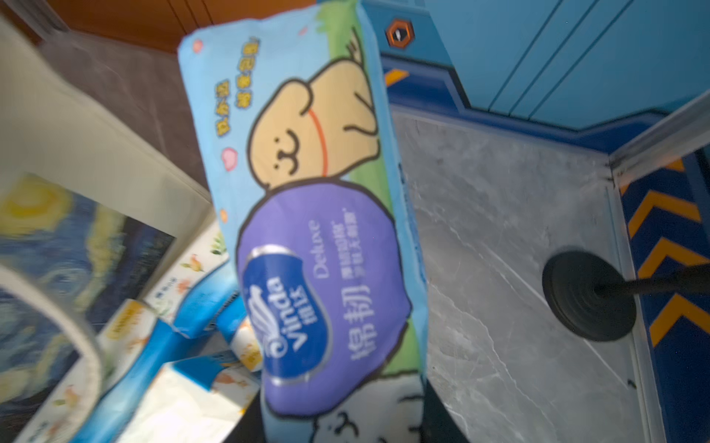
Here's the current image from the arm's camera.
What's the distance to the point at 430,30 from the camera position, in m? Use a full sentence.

The range from the camera to the point at 430,30 is 0.377 meters.

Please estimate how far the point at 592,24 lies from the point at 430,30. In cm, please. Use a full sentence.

The estimated distance from the point at 430,30 to the point at 592,24 is 20.2 centimeters.

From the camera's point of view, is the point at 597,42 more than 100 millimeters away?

yes

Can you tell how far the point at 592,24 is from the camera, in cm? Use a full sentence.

The point at 592,24 appears at a camera distance of 32.0 centimeters.

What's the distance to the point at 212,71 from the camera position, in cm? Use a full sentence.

The point at 212,71 lies at roughly 7.0 centimeters from the camera.

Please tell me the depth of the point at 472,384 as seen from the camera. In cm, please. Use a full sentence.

The point at 472,384 appears at a camera distance of 30.9 centimeters.

